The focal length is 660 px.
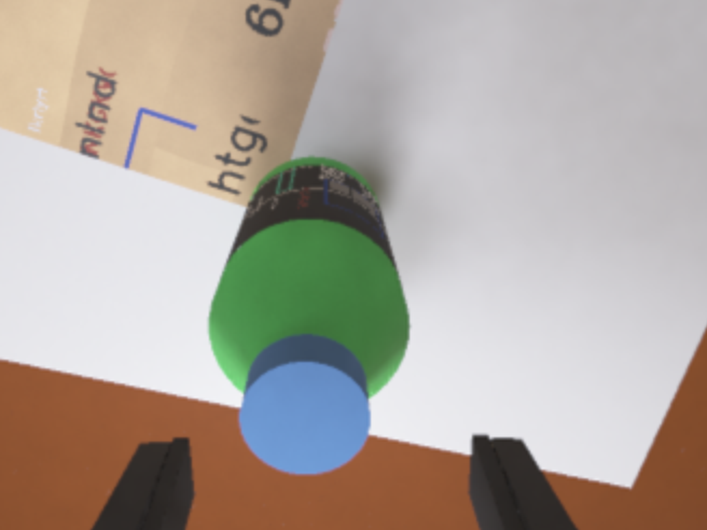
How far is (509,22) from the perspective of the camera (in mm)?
259

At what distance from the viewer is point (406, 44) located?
0.260 meters

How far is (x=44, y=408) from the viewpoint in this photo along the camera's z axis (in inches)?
42.34

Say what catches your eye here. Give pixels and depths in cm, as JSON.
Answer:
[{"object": "bottle", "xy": [309, 315], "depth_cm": 16.6}]

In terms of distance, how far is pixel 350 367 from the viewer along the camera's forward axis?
15.4 cm

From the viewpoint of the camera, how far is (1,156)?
26.9 centimetres

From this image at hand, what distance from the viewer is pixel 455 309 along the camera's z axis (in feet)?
1.000

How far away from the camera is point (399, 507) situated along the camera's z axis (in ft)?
3.863
